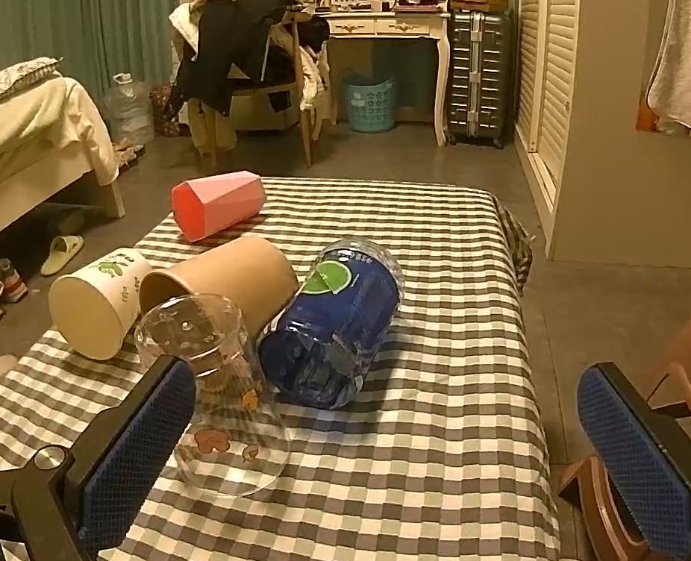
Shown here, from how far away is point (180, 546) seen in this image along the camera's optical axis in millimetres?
201

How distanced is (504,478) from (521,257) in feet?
1.552

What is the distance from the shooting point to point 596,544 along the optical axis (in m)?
0.524

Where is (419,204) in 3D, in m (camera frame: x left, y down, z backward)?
(-0.087, -0.090, -0.533)

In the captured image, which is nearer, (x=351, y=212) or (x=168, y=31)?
(x=351, y=212)

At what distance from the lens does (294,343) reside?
26.3 cm

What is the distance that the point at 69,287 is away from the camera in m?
0.298

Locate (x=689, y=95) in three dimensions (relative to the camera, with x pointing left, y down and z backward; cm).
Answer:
(-91.3, -47.1, -89.7)

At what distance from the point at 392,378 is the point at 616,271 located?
126.3 cm

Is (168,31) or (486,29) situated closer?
(486,29)

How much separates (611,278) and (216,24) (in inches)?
64.06

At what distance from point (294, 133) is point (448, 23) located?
104.9cm

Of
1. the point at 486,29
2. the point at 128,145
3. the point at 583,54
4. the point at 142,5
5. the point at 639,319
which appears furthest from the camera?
the point at 142,5

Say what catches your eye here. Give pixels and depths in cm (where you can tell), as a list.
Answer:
- blue-labelled clear cup [337,332]
- white paper cup [101,303]: 30.0 cm
- brown paper cup [224,276]: 28.5 cm
- red-pink faceted cup [216,202]: 45.9 cm
- clear glass cup [222,400]

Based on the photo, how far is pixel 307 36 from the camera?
1.822 meters

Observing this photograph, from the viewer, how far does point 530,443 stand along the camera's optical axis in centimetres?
24.7

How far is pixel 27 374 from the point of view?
0.304 meters

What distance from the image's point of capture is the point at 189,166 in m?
2.197
